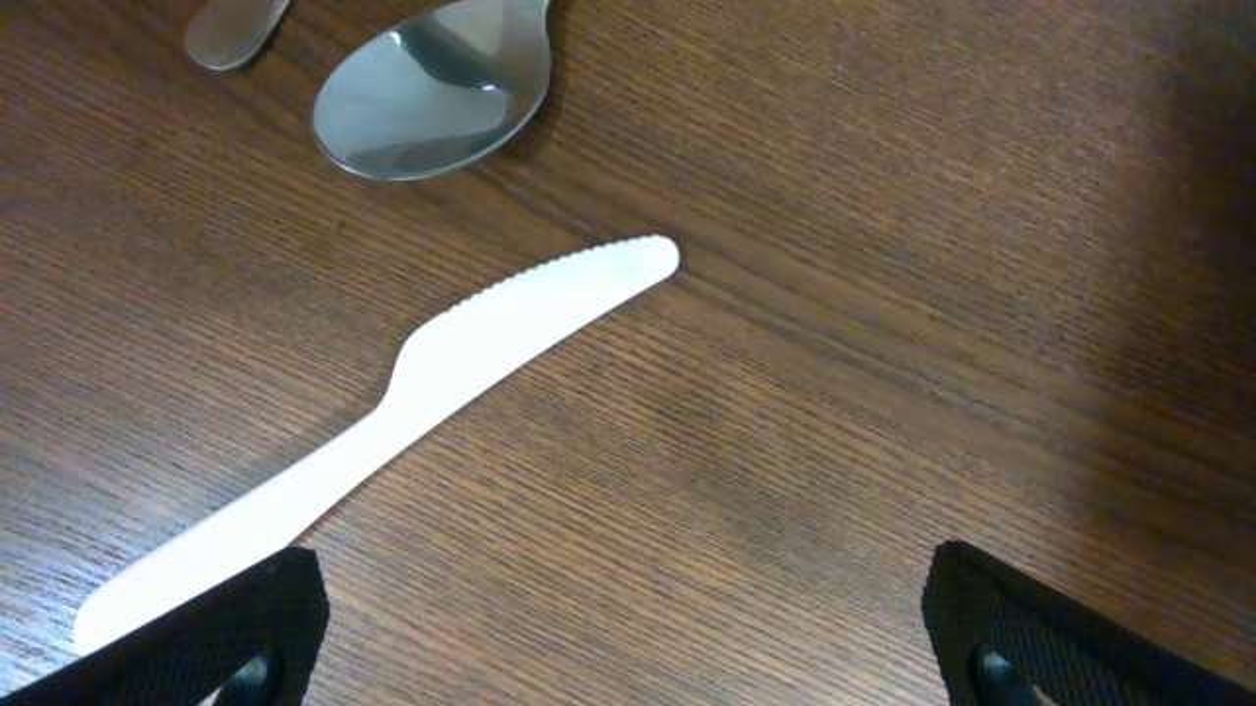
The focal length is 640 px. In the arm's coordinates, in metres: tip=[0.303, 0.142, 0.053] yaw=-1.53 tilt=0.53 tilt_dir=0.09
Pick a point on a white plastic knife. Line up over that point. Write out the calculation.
White plastic knife: at (499, 330)
Going straight down, the gripper lands at: (632, 508)
Gap right in the image ≈ -0.033 m
Gap up in the image ≈ 0.043 m
Image right, in the arm's axes = (cos(yaw), sin(yaw)) = (cos(-1.53), sin(-1.53)) = (0.041, -0.999)
Image up, in the arm's axes = (-sin(yaw), cos(yaw)) = (0.999, 0.041)
Move = gap right × image right + gap up × image up = -0.033 × (0.041, -0.999) + 0.043 × (0.999, 0.041) = (0.042, 0.035) m
Target = tip + move = (0.303, 0.142) + (0.042, 0.035) = (0.345, 0.177) m
Length of the move = √(0.042² + 0.035²) = 0.055 m
Already lined up (within 0.02 m)? 0.055 ≥ 0.02, so no
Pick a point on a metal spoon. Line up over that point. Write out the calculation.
Metal spoon: at (428, 97)
Going straight down, the gripper lands at: (632, 508)
Gap right in the image ≈ -0.053 m
Gap up in the image ≈ 0.102 m
Image right, in the arm's axes = (cos(yaw), sin(yaw)) = (cos(-1.53), sin(-1.53)) = (0.041, -0.999)
Image up, in the arm's axes = (-sin(yaw), cos(yaw)) = (0.999, 0.041)
Move = gap right × image right + gap up × image up = -0.053 × (0.041, -0.999) + 0.102 × (0.999, 0.041) = (0.100, 0.057) m
Target = tip + move = (0.303, 0.142) + (0.100, 0.057) = (0.403, 0.199) m
Length of the move = √(0.100² + 0.057²) = 0.115 m
Already lined up (within 0.02 m)? 0.115 ≥ 0.02, so no
